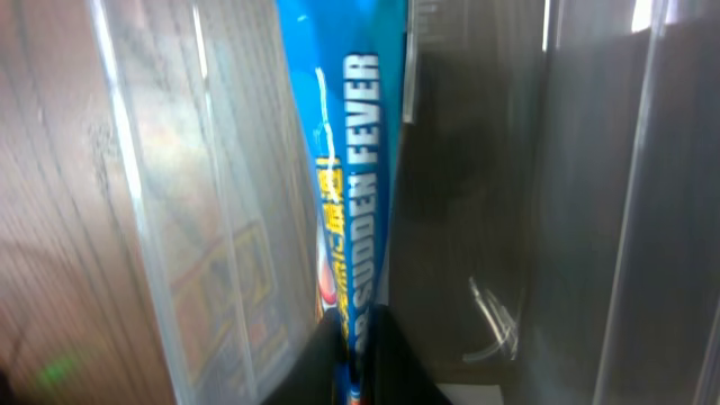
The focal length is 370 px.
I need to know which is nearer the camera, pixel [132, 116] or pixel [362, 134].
Pixel [362, 134] is closest.
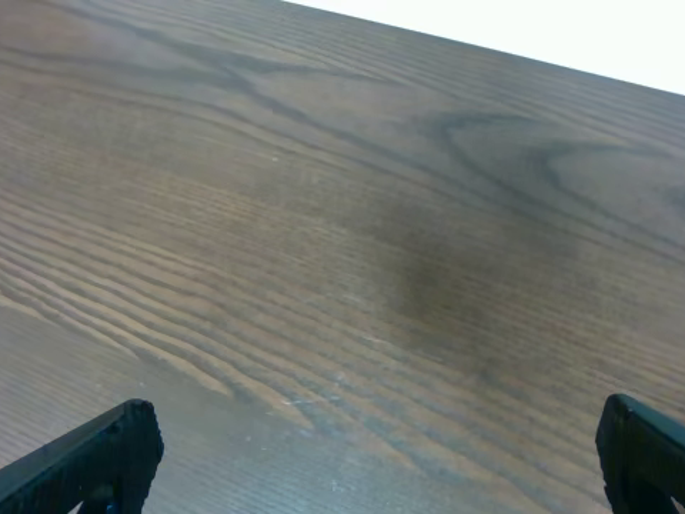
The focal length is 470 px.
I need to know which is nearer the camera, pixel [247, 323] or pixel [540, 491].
Pixel [540, 491] is closest.
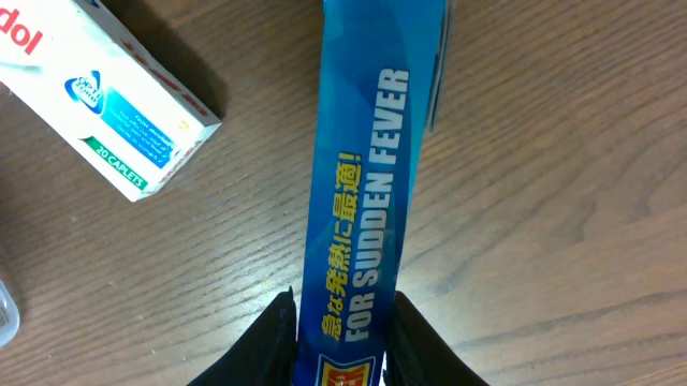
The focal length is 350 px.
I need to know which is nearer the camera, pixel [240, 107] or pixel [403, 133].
Pixel [403, 133] is closest.
